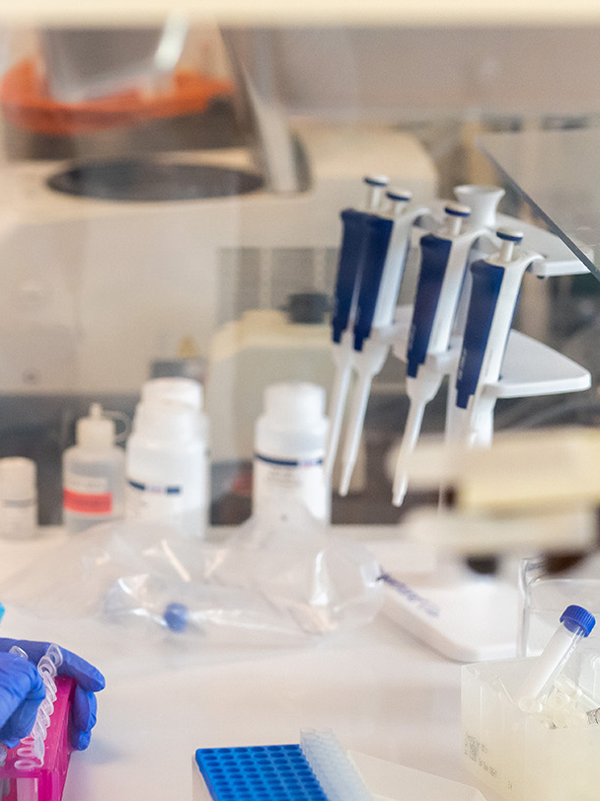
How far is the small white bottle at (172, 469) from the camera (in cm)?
140.3
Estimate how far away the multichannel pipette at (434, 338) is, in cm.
116.2
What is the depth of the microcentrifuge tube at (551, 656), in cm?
89.5
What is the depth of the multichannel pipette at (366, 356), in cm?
128.8
